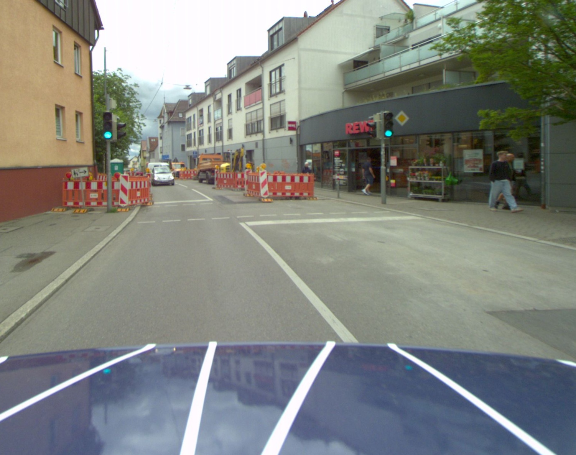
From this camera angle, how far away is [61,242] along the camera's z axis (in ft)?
23.0

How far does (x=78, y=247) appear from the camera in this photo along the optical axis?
6.62 m

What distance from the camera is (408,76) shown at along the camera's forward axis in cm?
2169

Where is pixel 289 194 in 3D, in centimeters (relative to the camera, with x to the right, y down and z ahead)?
(-7, -159, 1721)

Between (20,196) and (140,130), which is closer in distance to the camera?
(20,196)

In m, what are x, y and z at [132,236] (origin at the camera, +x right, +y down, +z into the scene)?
(-3.80, 0.27, 8.06)

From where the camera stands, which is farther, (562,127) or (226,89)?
(226,89)

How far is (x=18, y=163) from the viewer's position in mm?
8516

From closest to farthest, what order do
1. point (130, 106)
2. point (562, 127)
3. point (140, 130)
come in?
1. point (562, 127)
2. point (130, 106)
3. point (140, 130)

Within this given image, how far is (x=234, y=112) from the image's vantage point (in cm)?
3596

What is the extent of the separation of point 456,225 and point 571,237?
2042mm

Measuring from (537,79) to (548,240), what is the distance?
439cm

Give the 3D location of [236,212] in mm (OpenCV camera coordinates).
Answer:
(-1942, -532, 12445)

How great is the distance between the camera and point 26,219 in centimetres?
911

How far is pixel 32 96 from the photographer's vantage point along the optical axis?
29.2 ft

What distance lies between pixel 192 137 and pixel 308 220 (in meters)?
48.3

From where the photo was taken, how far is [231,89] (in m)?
36.1

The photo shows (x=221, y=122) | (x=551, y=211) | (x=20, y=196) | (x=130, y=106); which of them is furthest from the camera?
(x=221, y=122)

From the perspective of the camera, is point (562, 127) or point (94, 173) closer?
point (562, 127)

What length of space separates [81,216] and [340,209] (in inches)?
353

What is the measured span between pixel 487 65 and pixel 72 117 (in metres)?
13.2

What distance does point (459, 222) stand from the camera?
10.7 meters

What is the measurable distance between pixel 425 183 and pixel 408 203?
105cm
